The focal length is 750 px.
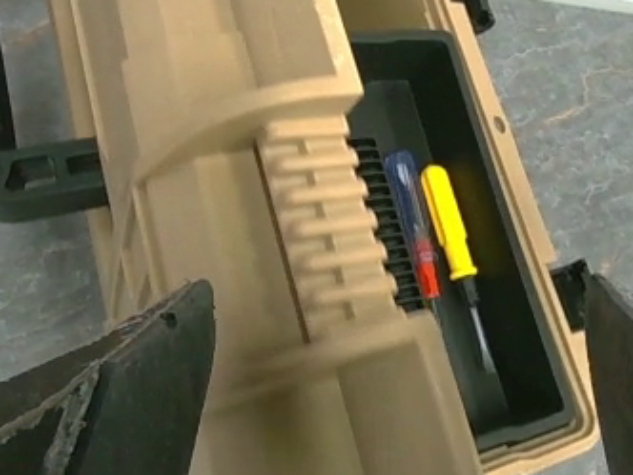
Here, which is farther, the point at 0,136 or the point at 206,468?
the point at 0,136

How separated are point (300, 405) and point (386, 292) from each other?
0.097 feet

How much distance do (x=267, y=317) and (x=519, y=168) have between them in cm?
38.5

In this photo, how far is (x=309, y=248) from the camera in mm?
162

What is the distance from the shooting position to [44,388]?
0.10 m

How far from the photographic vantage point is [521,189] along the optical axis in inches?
19.84

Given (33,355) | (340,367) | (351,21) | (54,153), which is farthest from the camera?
(351,21)

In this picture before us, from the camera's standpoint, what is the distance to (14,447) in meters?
0.08

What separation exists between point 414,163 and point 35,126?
28.2 centimetres

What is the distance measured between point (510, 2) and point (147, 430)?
2.689 feet

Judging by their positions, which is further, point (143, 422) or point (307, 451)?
point (307, 451)

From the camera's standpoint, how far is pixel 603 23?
2.932 feet

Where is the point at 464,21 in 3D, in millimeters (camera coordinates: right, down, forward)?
(110, -160, 540)

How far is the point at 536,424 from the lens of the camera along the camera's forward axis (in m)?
0.45

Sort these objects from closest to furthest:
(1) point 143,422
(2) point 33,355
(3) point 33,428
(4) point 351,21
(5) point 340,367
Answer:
1. (3) point 33,428
2. (1) point 143,422
3. (5) point 340,367
4. (2) point 33,355
5. (4) point 351,21

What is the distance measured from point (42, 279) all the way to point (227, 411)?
41.7 centimetres

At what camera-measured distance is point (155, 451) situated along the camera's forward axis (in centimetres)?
12.0

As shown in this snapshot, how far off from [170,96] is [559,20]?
0.79m

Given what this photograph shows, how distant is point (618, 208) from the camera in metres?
0.79

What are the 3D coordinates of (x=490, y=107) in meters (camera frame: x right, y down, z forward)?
(0.124, -0.092, 0.519)

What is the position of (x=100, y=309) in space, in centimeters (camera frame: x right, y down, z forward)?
(-15.0, 5.0, 54.9)

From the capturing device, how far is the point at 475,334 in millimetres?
501

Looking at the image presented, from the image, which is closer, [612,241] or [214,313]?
[214,313]
